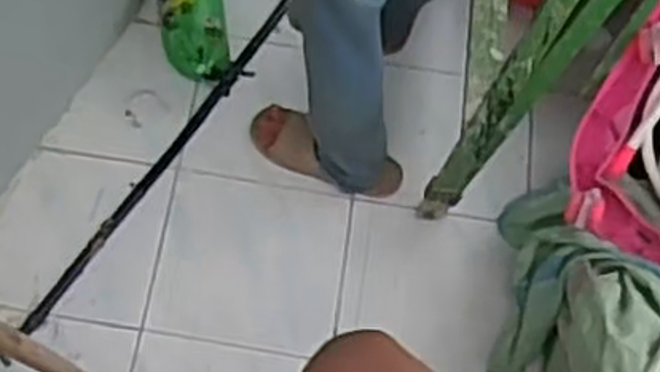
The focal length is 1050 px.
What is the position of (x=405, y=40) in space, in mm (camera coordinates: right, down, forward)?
(143, -276, 2020)

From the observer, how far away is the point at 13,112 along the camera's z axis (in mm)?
1670

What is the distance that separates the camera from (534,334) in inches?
63.26

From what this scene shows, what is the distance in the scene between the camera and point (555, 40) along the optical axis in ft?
4.723

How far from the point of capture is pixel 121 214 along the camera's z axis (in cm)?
170.8

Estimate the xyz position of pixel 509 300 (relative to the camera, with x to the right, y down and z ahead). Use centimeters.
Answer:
(28.3, 18.2, 167.1)

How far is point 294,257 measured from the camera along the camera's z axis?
1.665m

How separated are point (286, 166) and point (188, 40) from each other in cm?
27.6

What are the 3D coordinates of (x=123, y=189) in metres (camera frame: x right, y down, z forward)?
(-0.345, 0.005, 1.738)

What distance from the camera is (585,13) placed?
1407mm

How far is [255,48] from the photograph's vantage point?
1937 millimetres

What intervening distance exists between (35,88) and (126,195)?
229mm

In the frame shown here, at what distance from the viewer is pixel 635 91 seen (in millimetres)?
1484

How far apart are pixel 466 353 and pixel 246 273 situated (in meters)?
0.365

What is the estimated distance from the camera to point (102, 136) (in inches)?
70.08

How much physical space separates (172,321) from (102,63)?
520 millimetres
